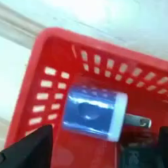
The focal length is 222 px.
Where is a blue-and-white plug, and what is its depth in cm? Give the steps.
Position in the image: (96, 116)
Endpoints: (103, 138), (113, 91)
Size in the image = √((113 − 103)² + (138 − 91)²) = 48 px
Physical size ≈ 2.6 cm
Depth = focal length × physical size ÷ size in the image = 222 × 2.6 ÷ 48 = 12.0 cm
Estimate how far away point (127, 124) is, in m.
0.14
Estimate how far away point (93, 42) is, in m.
0.09
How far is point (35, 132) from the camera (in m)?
0.10
